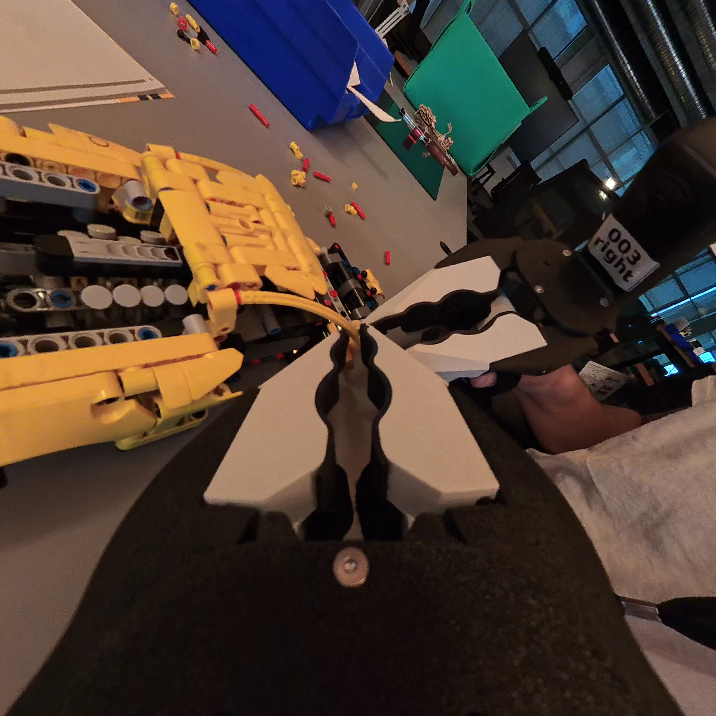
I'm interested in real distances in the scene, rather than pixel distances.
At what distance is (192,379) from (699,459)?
1.110 feet

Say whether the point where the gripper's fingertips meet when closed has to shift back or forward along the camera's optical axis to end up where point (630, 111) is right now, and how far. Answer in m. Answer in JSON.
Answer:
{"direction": "forward", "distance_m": 4.728}

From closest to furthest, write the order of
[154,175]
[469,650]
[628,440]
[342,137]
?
[469,650] < [154,175] < [628,440] < [342,137]

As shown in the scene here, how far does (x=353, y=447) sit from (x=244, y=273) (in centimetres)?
12.7

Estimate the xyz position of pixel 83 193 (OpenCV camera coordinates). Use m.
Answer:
(-0.098, -0.059, 0.107)

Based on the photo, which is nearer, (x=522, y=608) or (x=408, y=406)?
(x=522, y=608)

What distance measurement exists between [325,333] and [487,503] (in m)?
0.134

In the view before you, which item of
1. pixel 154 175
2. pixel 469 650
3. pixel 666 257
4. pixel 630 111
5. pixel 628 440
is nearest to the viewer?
pixel 469 650

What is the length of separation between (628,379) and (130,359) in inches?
105.73

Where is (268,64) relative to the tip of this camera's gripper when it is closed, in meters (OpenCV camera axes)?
(-0.101, -0.317, 0.187)

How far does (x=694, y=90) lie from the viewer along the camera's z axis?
3656 mm

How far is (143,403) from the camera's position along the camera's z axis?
96mm

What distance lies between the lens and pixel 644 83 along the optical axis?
425.9cm

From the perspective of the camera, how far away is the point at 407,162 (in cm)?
63.6

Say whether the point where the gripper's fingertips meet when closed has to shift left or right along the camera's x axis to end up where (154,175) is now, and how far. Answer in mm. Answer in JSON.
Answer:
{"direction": "left", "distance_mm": 74}

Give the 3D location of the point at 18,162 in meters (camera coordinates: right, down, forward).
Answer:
(-0.116, -0.067, 0.102)

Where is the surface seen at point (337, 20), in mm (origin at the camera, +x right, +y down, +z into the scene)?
(-20, -331, 294)

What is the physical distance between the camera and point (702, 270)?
4747mm

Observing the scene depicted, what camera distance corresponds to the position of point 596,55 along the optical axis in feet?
15.540

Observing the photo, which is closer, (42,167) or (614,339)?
(42,167)

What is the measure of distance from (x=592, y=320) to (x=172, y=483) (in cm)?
21.7

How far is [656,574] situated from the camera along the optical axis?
190mm

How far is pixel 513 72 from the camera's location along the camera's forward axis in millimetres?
4542

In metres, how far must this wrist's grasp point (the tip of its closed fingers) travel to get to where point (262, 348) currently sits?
0.051

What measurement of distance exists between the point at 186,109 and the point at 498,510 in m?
0.333

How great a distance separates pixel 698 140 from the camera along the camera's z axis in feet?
0.396

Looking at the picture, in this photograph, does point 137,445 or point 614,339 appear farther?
point 614,339
